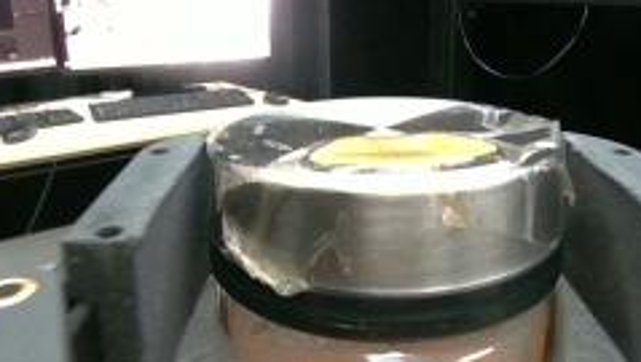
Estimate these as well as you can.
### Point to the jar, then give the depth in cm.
(387, 223), 7 cm

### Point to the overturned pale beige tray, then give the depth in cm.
not visible

